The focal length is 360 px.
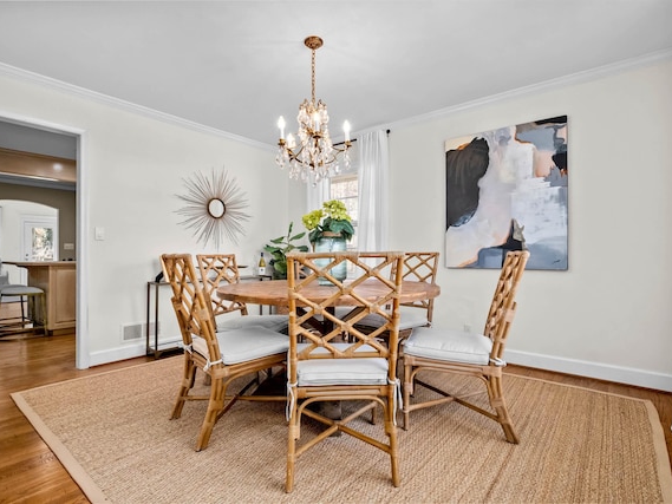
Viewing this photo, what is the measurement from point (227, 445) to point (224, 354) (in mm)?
483

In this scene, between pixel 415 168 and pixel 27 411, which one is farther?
pixel 415 168

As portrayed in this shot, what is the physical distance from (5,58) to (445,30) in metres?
3.14

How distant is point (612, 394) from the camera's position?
2.51 metres

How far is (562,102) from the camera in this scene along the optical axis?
3.01 m

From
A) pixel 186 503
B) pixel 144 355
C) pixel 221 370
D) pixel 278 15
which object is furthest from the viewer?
pixel 144 355

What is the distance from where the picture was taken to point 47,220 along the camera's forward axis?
365 inches

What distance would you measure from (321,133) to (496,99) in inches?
74.2

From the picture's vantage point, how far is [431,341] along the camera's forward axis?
2.01 m

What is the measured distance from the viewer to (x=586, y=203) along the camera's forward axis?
2.90 meters

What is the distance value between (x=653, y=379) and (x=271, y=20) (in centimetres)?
365

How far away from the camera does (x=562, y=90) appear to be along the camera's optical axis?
118 inches

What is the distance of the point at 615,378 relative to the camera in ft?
9.12

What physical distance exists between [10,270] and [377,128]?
9346 mm

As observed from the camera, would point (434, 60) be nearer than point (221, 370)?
No

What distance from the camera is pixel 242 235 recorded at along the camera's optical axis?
452 centimetres

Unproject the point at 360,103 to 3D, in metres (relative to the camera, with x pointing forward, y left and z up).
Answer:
(3.43, -0.24, 1.43)

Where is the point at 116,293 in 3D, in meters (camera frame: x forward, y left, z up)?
(3.41, 2.10, -0.39)

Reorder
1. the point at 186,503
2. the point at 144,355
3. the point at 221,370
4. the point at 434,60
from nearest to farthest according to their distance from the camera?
the point at 186,503 → the point at 221,370 → the point at 434,60 → the point at 144,355

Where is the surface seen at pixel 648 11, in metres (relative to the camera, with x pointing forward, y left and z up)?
(2.12, -1.87, 1.44)

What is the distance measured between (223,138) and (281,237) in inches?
54.3

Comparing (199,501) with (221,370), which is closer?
(199,501)

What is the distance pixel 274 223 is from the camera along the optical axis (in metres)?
4.90
